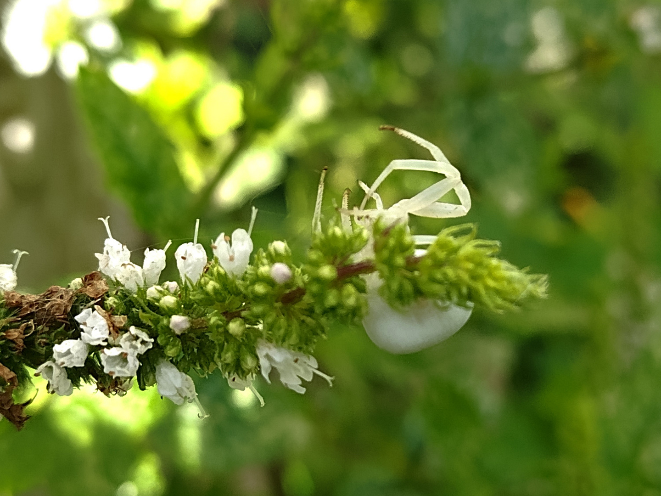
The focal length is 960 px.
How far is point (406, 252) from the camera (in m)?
0.068
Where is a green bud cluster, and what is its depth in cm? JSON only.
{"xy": [474, 273], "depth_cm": 6.7}
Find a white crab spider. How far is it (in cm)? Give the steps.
Position in the image: (423, 203)
Opposite edges: (407, 132), (407, 352)
Apparent span = 352 - 132 = 220 px
Actual span ≈ 1.6 cm
Depth = focal length × actual span / apparent span = 960 × 1.6 / 220 = 7.0 cm
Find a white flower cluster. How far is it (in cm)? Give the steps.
Position in the image: (166, 297)
Opposite edges: (2, 287), (309, 356)
Apparent span = √((309 - 2)² + (356 - 287)²) = 315 px
Actual span ≈ 2.3 cm
Depth = focal length × actual span / apparent span = 960 × 2.3 / 315 = 7.0 cm
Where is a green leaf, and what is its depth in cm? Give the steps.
Position in the image: (134, 154)
Opposite edges: (84, 68), (178, 233)
Apparent span = √((178 - 84)² + (233 - 68)²) = 190 px
Actual span ≈ 2.3 cm
Depth = focal length × actual span / apparent span = 960 × 2.3 / 190 = 11.6 cm
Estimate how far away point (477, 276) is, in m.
0.067
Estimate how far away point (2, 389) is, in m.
0.067
